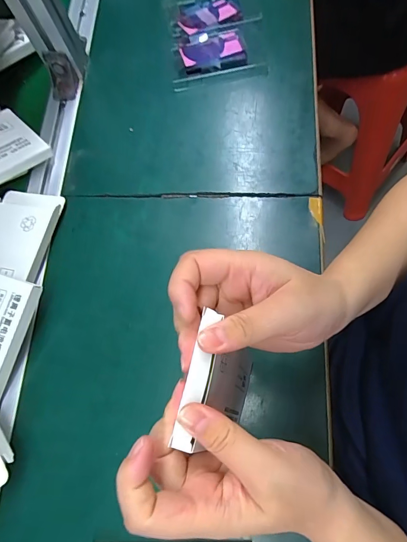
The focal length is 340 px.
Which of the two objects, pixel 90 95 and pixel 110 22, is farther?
pixel 110 22

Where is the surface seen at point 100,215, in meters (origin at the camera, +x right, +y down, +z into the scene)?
(-0.109, -0.053, 0.426)

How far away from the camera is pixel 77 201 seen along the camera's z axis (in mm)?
440

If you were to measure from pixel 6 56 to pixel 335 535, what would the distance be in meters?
0.61

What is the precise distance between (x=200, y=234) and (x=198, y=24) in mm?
307

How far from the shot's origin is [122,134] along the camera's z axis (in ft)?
1.57

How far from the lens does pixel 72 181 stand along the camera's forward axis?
1.483 ft

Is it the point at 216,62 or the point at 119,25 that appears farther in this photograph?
the point at 119,25

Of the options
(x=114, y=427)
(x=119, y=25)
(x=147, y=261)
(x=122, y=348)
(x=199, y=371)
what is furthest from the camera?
(x=119, y=25)

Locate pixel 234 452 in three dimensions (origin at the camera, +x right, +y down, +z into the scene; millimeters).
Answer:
(17, 97, 165)

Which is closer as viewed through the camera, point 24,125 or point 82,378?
point 82,378

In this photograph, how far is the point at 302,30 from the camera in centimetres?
52.1

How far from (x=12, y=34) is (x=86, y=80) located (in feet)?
0.29

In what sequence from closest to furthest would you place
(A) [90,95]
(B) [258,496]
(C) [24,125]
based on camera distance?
(B) [258,496]
(C) [24,125]
(A) [90,95]

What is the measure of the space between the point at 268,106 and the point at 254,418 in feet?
1.23

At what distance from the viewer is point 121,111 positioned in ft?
1.63

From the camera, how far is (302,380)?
30.8cm

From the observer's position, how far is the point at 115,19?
59.2 centimetres

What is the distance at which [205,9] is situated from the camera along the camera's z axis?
1.765ft

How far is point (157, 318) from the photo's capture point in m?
0.37

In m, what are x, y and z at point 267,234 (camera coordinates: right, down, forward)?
(0.074, -0.034, 0.385)

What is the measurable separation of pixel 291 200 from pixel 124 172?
0.20 metres

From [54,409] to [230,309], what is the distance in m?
0.22
